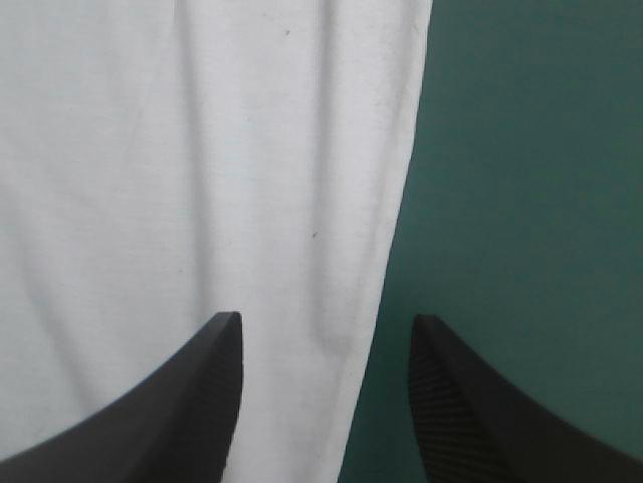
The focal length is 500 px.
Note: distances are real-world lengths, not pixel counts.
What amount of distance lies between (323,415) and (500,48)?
0.201 metres

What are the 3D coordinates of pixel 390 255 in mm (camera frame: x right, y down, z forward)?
(35, 18, 246)

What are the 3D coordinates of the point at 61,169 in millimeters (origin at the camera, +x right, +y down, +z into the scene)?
(-138, -26, 267)

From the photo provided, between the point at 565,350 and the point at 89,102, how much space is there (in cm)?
27.1

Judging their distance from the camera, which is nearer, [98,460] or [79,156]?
[98,460]

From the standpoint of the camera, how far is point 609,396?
227 mm

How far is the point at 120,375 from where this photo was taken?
9.68 inches

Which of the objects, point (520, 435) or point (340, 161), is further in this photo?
point (340, 161)

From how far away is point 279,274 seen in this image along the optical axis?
0.791ft

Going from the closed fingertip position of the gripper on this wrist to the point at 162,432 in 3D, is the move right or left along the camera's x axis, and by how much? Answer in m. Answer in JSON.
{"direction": "left", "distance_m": 0.024}

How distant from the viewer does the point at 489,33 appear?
0.259 m

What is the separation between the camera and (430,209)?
0.814 ft

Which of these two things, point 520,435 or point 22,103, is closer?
point 520,435

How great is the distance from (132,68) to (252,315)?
0.487 ft

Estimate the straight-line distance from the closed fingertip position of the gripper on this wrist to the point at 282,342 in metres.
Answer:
0.117

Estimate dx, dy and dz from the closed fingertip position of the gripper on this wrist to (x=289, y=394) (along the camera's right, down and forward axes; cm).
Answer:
(-1.5, 4.9, 10.8)

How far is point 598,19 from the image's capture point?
0.255 metres

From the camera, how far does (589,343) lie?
0.232 meters

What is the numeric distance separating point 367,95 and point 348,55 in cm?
2.3

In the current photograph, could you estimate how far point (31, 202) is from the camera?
0.265 metres

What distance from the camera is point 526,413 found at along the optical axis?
0.078 metres

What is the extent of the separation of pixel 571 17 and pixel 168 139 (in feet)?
0.714

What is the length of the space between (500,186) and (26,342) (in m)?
0.250

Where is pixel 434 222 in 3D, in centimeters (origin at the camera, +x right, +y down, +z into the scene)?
(5.7, 0.2, 24.7)

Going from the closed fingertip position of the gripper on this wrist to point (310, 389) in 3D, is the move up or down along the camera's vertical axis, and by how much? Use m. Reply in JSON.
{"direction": "down", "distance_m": 0.045}
